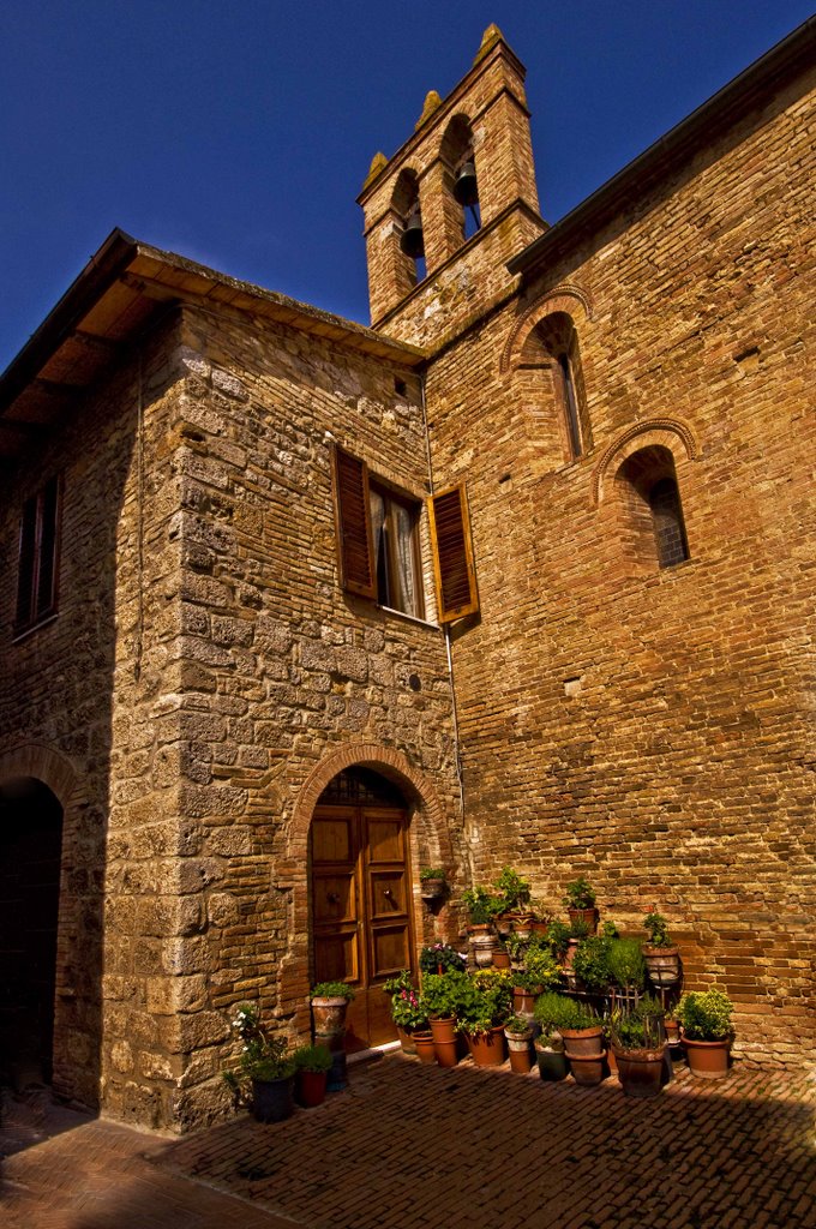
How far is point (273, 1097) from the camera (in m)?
5.531
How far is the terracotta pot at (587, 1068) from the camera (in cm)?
582.8
